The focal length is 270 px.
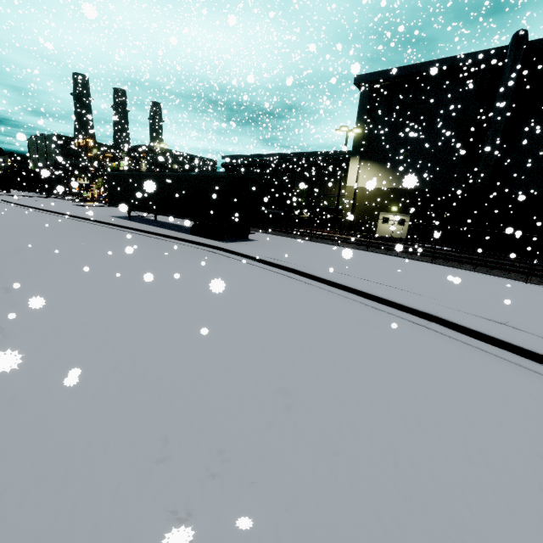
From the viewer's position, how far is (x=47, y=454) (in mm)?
2646

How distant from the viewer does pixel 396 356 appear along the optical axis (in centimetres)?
507

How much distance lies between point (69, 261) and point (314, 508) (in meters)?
10.6

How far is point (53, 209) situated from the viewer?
24578mm

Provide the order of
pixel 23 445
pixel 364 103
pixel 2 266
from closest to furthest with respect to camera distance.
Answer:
pixel 23 445 < pixel 2 266 < pixel 364 103

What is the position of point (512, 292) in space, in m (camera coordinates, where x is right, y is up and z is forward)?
(8.52, -0.73, 9.59)

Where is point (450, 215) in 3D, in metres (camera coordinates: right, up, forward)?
(16.47, 5.20, 25.03)

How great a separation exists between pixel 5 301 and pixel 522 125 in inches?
1290

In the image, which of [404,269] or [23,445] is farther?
[404,269]

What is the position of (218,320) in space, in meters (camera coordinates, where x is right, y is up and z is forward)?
(-1.16, -1.06, 5.91)

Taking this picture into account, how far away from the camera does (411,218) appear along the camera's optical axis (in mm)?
27391

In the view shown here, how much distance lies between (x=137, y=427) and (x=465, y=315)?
295 inches

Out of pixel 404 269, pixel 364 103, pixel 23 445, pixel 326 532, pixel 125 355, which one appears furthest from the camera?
pixel 364 103

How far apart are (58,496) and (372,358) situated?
4.47m

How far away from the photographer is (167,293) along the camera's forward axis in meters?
7.23

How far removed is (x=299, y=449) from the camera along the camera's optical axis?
2.95 m

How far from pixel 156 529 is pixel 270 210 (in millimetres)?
26941

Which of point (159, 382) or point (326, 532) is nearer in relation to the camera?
point (326, 532)

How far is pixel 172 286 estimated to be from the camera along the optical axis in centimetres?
788

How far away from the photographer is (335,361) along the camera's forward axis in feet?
15.4

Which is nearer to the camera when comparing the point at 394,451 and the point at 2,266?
the point at 394,451

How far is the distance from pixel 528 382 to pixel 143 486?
233 inches

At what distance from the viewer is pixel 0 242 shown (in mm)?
11562
